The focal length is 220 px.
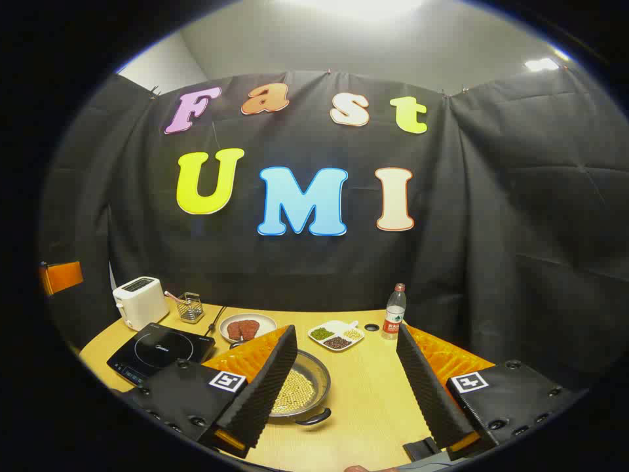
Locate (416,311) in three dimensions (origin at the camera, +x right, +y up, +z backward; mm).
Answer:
(446, -386, -807)

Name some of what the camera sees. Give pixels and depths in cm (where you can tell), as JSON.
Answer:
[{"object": "cooktop", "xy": [154, 351]}, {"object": "dark handle", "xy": [315, 418]}, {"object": "wire holder", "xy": [190, 307]}, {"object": "white toaster", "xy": [139, 301]}, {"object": "bottle", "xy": [393, 320], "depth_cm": 57.6}, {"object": "pot", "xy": [305, 387], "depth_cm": 37.0}]

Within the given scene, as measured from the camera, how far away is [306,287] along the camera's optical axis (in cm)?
83.2

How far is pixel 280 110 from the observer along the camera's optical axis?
751mm

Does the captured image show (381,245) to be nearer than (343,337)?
No

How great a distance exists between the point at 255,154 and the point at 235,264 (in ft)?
1.662

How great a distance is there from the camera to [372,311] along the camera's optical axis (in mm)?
806

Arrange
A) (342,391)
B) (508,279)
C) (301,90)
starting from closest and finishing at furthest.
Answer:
(342,391), (508,279), (301,90)

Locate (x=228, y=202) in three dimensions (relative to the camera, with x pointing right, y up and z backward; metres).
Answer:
(-0.351, 0.152, -0.790)

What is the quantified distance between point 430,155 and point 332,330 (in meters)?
0.902

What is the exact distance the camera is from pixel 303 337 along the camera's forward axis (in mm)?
626

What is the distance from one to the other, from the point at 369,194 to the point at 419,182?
0.232 m

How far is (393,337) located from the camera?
1.901 feet

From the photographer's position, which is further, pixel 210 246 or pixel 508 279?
pixel 210 246

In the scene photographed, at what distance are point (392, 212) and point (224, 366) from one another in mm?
816

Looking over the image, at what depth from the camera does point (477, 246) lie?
653 mm

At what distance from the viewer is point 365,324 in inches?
27.41

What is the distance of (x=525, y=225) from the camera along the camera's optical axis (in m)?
0.443
